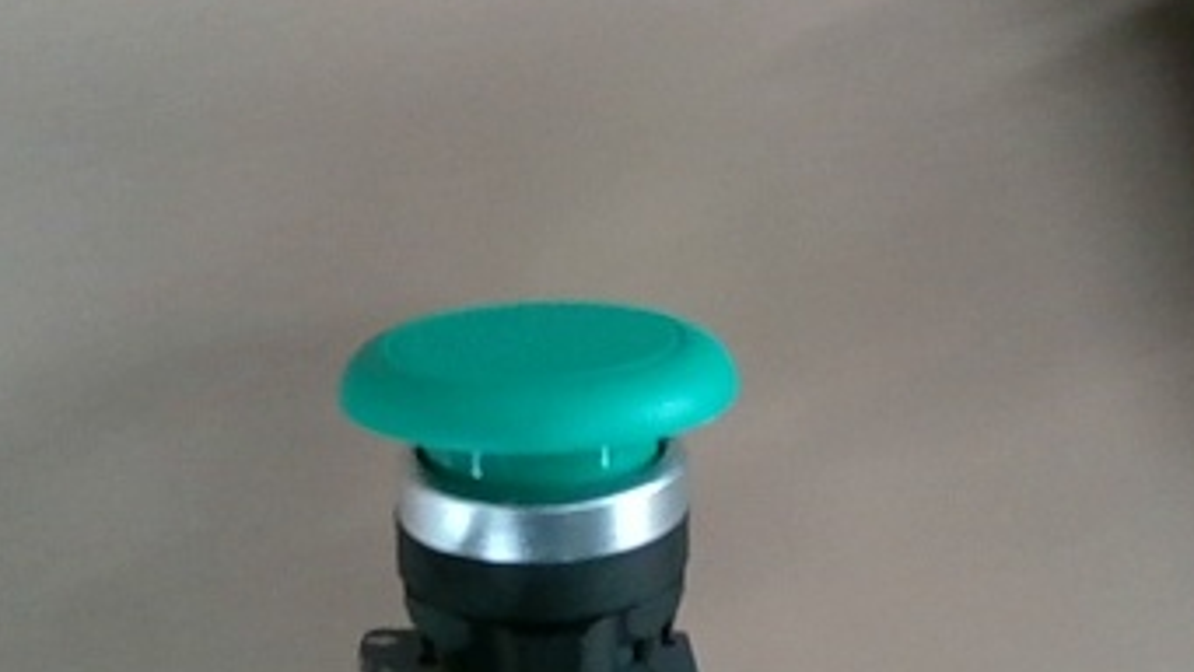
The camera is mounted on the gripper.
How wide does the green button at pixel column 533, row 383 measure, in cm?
Approximately 3.8 centimeters.

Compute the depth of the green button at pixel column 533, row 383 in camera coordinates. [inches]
Approximately 5.1 inches.

